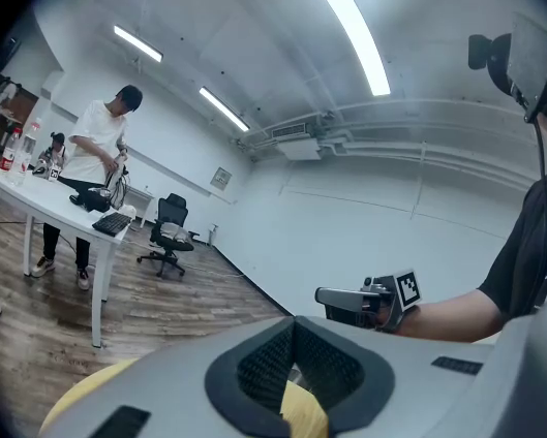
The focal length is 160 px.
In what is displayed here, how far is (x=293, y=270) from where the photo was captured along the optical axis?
266.5 cm

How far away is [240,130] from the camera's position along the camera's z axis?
418.8cm

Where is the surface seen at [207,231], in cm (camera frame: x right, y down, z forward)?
(-209.5, 38.4, 483.6)

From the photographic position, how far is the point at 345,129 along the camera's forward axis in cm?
231.2

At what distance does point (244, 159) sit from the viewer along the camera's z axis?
509.3cm

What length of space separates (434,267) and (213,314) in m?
2.815

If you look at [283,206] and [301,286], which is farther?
[283,206]

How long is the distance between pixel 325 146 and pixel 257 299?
9.990 ft

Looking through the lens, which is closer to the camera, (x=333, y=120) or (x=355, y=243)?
(x=355, y=243)

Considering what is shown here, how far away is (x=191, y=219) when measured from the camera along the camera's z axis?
14.793ft

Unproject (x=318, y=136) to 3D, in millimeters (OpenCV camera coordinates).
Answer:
(814, -1569, 2711)

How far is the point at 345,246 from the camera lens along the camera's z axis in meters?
2.219

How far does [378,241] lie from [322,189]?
1.495 metres

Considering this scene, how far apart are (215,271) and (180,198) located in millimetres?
1554

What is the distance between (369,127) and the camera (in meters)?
2.094

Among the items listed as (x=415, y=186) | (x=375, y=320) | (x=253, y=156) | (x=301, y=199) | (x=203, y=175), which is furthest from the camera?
(x=253, y=156)

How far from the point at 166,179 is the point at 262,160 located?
2.852m

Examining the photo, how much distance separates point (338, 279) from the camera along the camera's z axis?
81.98 inches

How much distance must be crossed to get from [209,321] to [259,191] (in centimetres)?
345.7

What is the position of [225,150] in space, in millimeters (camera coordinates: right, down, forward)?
(-1491, -2122, 4672)

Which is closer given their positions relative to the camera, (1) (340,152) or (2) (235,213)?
(1) (340,152)

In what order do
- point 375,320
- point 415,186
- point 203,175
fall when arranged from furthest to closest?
point 203,175, point 415,186, point 375,320

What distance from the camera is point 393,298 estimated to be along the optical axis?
0.191 m
